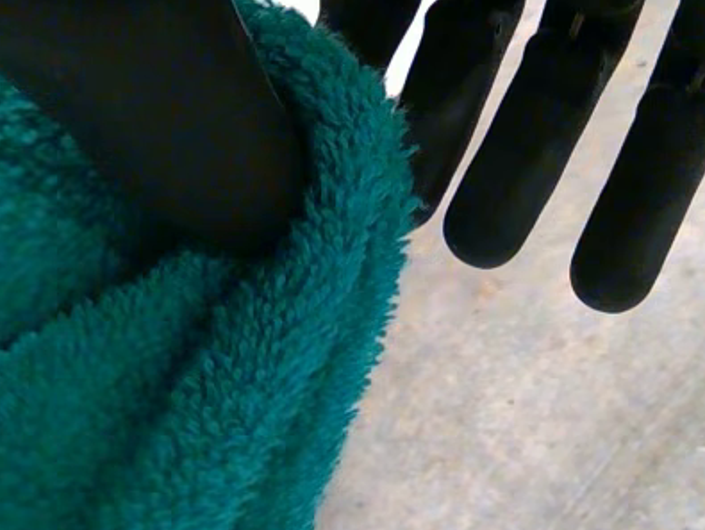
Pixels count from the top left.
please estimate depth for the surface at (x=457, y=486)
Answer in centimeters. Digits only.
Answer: 79.5
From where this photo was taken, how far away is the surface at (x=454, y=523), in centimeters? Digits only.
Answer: 78.0
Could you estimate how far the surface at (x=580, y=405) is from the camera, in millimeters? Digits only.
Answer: 748
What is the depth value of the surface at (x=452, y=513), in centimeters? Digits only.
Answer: 78.6
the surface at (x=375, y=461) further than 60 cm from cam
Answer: yes
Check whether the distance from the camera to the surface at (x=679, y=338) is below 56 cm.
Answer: no
